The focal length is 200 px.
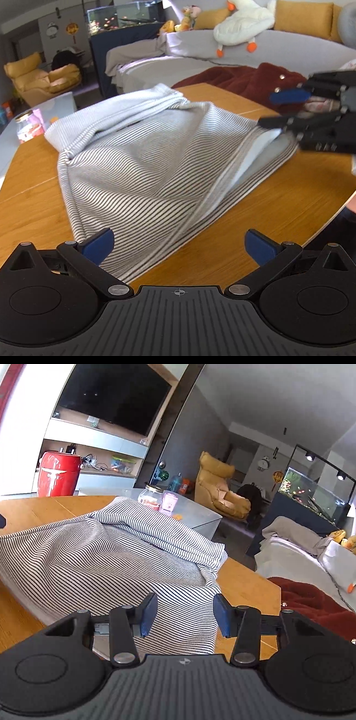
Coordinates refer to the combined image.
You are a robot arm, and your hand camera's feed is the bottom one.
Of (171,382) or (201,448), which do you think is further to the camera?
(201,448)

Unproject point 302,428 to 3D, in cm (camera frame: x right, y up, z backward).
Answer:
(253.5, 238.3, -317.3)

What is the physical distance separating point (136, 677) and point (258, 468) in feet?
20.876

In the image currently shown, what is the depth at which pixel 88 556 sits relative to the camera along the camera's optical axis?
0.880 feet

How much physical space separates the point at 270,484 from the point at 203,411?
3013mm

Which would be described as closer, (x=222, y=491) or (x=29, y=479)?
(x=29, y=479)

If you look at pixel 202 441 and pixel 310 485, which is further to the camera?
pixel 202 441

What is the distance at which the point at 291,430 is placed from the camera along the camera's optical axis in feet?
11.713

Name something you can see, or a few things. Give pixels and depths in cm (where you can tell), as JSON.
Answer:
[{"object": "glossy red drum-shaped vessel", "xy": [56, 473], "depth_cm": 88.9}, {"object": "glass jar", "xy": [152, 497]}, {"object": "pink container", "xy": [169, 501], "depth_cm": 116.7}, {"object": "pale low table", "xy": [196, 512]}, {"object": "dark red fleecy throw", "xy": [319, 605]}]

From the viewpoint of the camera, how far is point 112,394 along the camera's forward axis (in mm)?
1809

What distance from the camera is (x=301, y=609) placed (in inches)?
15.05

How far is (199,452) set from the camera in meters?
4.442

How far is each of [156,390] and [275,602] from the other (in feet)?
9.673

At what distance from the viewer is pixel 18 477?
4.535 feet

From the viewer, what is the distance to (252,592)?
1.283 ft

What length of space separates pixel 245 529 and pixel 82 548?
3798 mm

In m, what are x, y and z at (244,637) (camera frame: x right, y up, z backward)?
(0.024, -0.035, -0.066)

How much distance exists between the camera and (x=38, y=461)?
1496 mm
